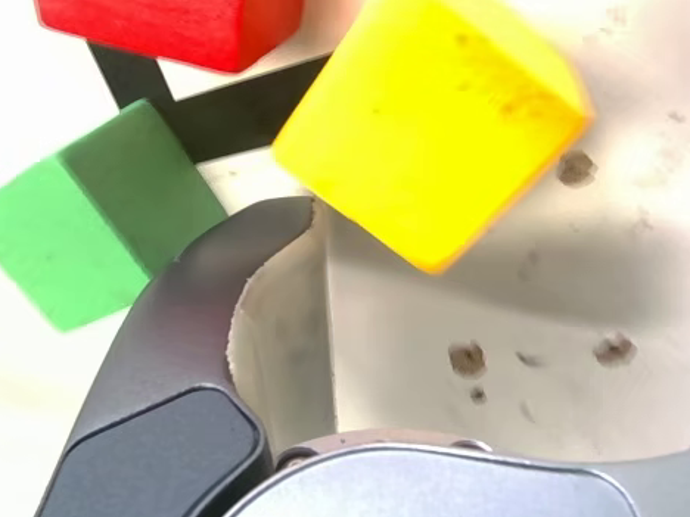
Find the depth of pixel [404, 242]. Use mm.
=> ~110 mm.
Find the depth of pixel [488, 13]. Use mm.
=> ~103 mm.
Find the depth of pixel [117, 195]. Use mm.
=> ~132 mm.
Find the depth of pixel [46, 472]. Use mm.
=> ~269 mm.
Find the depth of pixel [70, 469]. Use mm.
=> ~66 mm.
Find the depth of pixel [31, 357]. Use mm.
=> ~224 mm.
